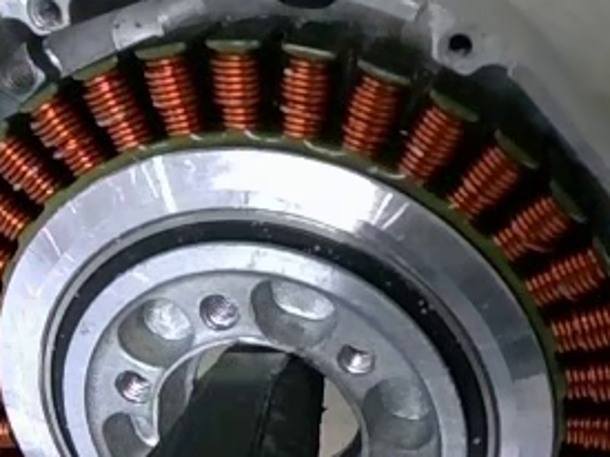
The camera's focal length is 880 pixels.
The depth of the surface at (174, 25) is 88 millimetres.
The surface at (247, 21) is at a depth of 87 millimetres.
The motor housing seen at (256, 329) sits 91 millimetres from the camera.
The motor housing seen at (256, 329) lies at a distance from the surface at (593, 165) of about 38 millimetres.
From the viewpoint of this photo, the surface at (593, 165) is 77 millimetres away.
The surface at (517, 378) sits 84 millimetres from the camera.
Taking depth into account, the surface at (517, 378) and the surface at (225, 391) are 29 millimetres apart.
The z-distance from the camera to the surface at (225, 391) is 87 millimetres.
